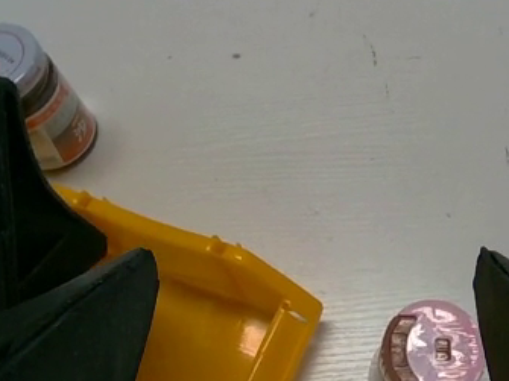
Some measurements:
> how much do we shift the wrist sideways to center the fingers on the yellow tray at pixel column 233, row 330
Left 6.3cm
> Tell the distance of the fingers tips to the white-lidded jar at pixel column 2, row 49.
~33.0cm
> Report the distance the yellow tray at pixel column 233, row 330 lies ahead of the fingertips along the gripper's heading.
~9.4cm
